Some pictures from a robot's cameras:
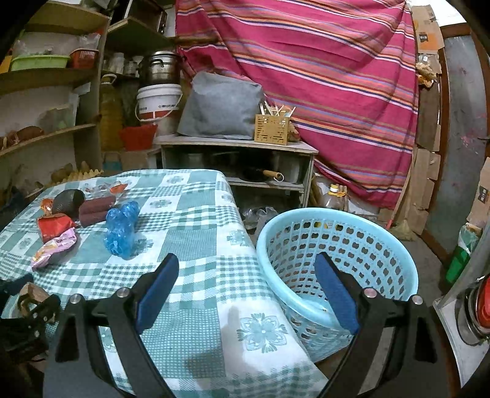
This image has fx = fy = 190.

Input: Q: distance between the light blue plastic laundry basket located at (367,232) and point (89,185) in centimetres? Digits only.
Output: 75.9
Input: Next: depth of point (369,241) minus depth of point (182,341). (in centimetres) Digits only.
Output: 17.0
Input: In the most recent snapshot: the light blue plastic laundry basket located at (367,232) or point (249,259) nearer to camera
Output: point (249,259)
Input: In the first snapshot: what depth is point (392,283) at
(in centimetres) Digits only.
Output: 21.7
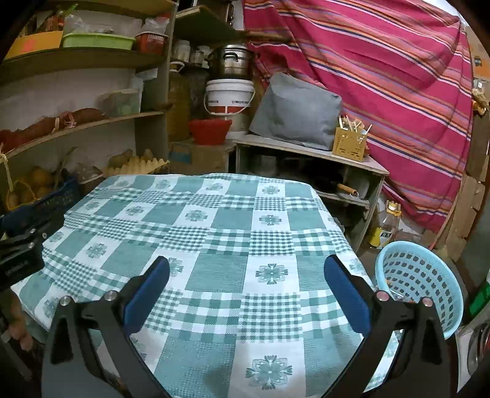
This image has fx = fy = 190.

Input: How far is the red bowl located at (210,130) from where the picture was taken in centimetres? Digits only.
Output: 88.3
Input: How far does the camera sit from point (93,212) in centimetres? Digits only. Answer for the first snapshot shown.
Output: 29.4
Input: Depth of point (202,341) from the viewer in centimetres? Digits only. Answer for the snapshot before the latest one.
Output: 13.1
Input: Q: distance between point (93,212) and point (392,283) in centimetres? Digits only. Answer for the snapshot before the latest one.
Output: 57.2
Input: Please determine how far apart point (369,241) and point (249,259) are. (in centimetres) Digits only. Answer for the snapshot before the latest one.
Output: 24.2
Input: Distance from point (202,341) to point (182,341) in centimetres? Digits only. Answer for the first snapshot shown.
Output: 1.9
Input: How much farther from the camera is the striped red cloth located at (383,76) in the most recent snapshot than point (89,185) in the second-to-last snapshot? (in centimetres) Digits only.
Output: 29.2
